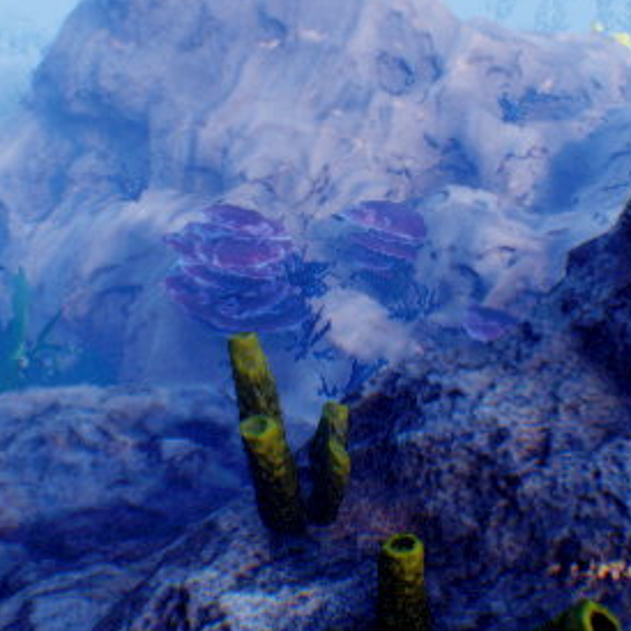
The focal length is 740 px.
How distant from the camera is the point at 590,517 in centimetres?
237

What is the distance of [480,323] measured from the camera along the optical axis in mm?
6960

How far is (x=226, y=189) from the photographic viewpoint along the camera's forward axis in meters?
9.40

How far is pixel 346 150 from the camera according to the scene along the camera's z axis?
927 centimetres

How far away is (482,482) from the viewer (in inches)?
102

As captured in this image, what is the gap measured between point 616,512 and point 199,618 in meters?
1.26

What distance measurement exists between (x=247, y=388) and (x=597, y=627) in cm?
125

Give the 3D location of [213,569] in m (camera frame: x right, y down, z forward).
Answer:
(-0.31, 0.75, 2.48)

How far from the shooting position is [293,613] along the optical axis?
234 centimetres

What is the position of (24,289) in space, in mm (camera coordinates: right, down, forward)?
(-2866, -324, 7506)

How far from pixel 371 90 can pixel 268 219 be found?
301 cm

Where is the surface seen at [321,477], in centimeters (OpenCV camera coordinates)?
(3, 52, 265)

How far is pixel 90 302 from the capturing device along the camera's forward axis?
357 inches

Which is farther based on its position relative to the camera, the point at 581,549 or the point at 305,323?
the point at 305,323

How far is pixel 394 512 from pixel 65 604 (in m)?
1.53

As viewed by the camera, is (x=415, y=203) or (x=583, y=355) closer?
(x=583, y=355)

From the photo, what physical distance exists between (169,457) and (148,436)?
1.46ft

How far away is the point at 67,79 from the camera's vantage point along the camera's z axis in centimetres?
1075

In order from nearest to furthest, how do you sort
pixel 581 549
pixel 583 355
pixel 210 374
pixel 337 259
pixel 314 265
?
pixel 581 549
pixel 583 355
pixel 314 265
pixel 210 374
pixel 337 259

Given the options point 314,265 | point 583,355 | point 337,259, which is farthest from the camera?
point 337,259

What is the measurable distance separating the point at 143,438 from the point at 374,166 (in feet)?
18.3

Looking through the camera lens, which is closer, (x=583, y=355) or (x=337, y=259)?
(x=583, y=355)

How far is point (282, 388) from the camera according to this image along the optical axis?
7.15 m
